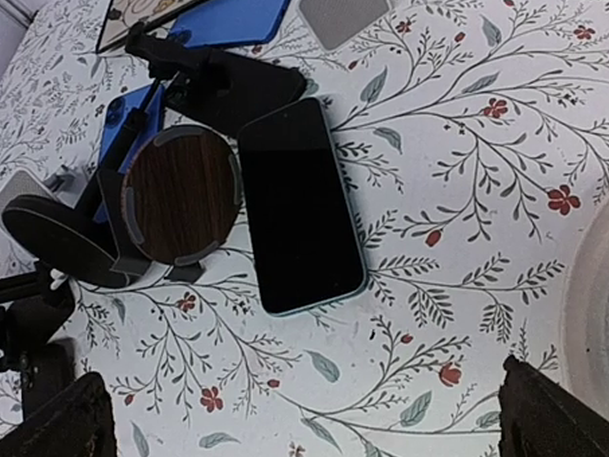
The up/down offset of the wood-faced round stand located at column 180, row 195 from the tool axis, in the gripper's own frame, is 0.054 m down.
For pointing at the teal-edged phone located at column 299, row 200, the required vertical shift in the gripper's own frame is down.
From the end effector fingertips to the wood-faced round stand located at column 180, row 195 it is 0.215 m.
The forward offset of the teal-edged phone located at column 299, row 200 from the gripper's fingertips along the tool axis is 0.198 m.
